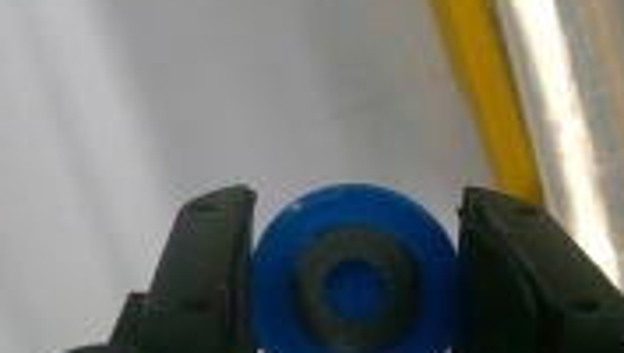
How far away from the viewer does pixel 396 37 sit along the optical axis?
0.371 metres

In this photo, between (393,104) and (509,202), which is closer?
(509,202)

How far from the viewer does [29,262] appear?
13.52 inches

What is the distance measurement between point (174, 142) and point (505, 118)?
15.3 cm

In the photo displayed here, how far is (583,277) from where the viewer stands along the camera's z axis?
0.084 meters

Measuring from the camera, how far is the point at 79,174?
345 mm

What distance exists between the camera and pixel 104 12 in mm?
342

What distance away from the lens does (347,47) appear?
0.367m

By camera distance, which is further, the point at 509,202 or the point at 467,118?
the point at 467,118

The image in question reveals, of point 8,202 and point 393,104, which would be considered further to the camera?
point 393,104

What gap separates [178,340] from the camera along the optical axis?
76mm

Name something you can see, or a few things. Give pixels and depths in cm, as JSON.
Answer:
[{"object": "small blue disc", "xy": [354, 291], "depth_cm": 10.4}]

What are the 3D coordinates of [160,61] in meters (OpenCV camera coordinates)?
(-0.069, -0.051, 0.349)

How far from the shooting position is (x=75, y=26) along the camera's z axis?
34.0 centimetres

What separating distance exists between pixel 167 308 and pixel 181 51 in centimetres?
28.6

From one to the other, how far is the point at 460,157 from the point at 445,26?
64 mm

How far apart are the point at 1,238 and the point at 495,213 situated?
291 mm

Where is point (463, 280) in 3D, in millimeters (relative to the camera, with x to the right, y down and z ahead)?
(20, 14, 103)
